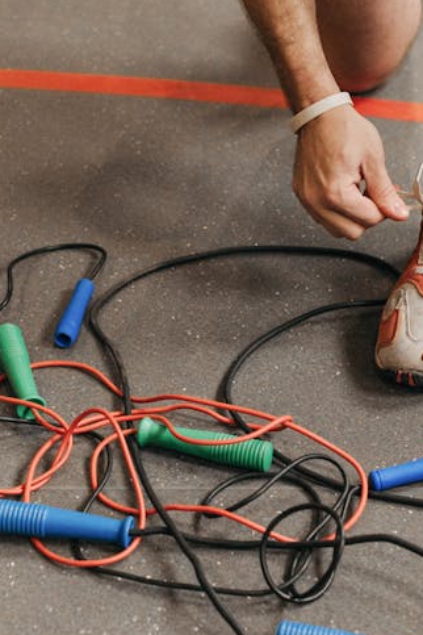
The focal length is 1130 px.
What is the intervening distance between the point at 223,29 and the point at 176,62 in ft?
0.38

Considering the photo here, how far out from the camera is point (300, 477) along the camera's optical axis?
1.04 meters

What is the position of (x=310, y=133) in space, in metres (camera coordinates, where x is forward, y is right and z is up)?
(1.13, 0.10, 0.18)

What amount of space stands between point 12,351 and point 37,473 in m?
0.14

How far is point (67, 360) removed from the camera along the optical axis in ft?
3.90

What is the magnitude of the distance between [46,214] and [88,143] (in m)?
0.16

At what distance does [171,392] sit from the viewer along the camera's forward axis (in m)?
1.14

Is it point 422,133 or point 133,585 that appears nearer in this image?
point 133,585

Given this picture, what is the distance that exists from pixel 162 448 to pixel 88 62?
2.55 ft

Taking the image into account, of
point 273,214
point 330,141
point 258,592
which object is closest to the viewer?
point 258,592

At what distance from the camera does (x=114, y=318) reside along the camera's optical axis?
124 cm

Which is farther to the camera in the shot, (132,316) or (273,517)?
(132,316)

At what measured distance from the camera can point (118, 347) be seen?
1.20 metres

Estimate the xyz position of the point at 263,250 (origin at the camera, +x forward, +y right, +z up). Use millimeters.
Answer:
(1312, 61, 77)

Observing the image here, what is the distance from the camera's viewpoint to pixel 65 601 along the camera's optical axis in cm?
95

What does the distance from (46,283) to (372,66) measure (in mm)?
562

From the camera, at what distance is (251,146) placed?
1.49 m

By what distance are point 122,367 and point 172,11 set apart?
2.63 feet

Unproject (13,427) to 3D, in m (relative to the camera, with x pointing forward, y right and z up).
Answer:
(1.12, -0.19, -0.11)

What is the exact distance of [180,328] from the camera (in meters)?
1.22

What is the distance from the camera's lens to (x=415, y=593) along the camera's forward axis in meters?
0.93

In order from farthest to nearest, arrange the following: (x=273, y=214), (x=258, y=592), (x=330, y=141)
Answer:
(x=273, y=214) → (x=330, y=141) → (x=258, y=592)

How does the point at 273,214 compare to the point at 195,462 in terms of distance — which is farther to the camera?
the point at 273,214
